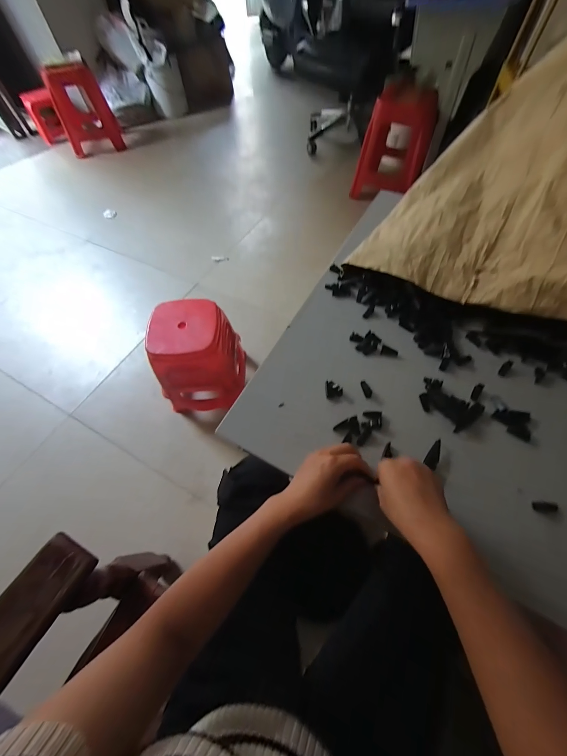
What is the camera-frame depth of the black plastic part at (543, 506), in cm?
39.0
